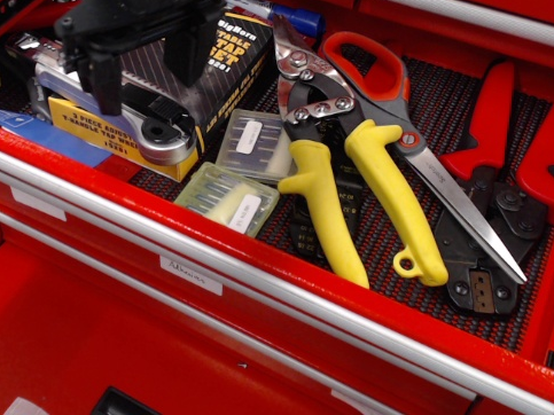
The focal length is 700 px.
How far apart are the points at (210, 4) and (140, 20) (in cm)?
4.9
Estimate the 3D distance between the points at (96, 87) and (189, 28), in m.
0.06
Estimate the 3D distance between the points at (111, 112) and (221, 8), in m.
0.08
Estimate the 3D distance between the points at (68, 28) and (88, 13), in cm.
1.4
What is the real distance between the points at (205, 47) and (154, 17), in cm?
5.0
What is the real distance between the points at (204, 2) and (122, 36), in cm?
4.9
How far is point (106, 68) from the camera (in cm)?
34.6
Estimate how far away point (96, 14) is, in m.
0.34
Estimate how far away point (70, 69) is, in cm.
34.6
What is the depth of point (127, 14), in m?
0.34
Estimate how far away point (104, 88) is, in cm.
35.8
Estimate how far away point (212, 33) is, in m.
0.38
